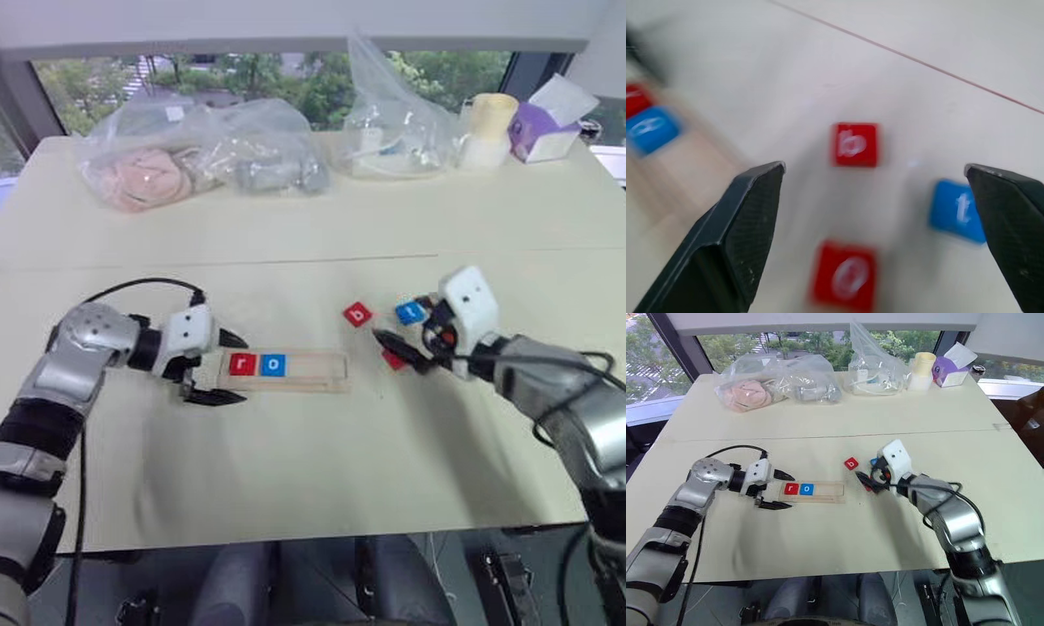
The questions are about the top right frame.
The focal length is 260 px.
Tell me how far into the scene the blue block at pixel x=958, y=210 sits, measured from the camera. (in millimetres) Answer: 132 millimetres.
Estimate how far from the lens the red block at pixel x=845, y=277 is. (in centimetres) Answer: 11.5 centimetres.
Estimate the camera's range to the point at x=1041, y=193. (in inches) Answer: 2.7 inches.
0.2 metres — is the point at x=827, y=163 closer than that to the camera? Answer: Yep.
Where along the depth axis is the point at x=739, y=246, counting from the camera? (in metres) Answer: 0.065 metres.
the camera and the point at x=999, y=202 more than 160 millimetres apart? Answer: Nope.
